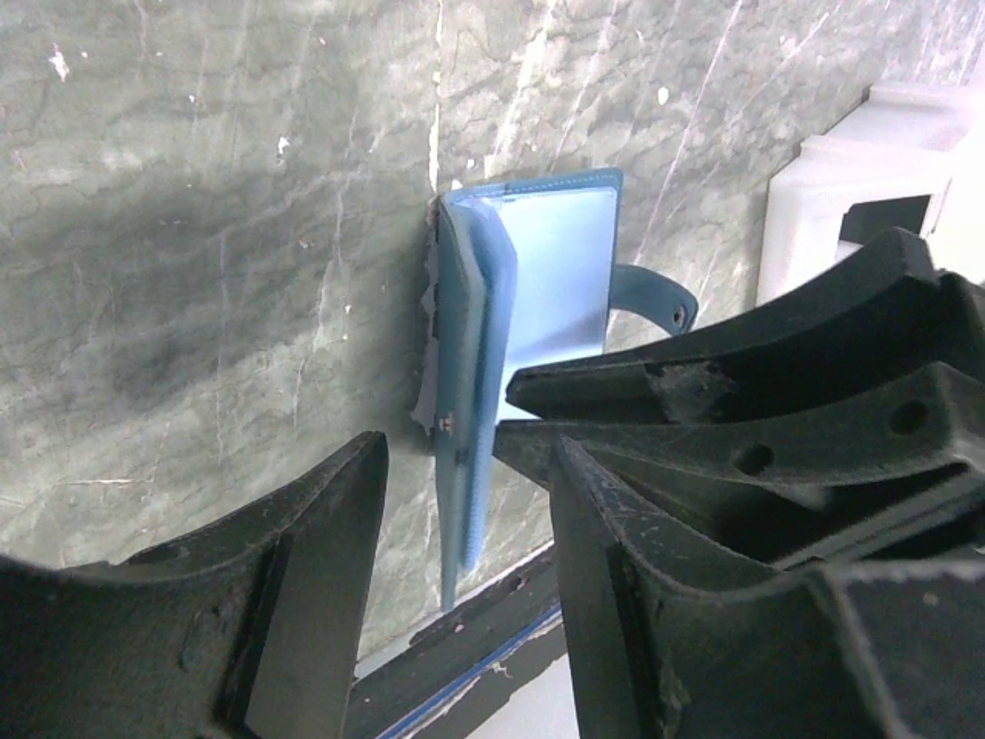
Looking through the camera, the holder located at 531,294 is about 22 cm away.
